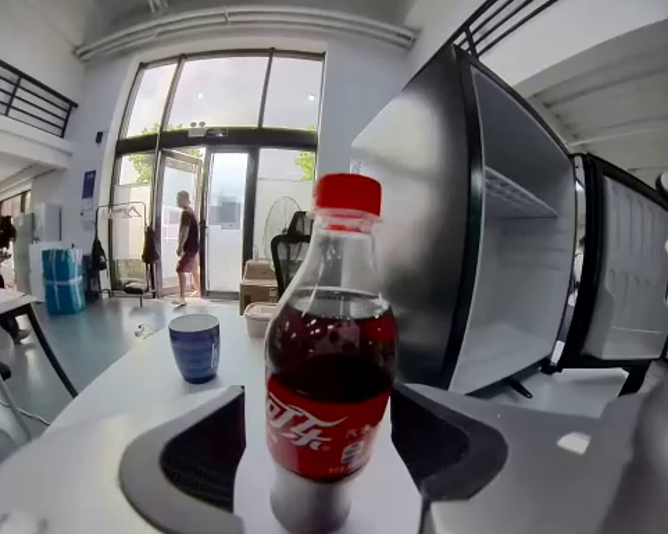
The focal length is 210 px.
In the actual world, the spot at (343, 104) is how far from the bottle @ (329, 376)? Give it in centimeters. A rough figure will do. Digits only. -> 375
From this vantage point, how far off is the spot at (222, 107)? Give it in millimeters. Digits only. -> 2707
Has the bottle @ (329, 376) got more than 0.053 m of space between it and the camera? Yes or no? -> Yes.
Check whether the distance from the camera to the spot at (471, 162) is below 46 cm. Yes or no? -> Yes.
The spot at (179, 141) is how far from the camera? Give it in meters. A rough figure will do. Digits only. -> 2.60
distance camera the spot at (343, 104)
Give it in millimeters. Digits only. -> 2831
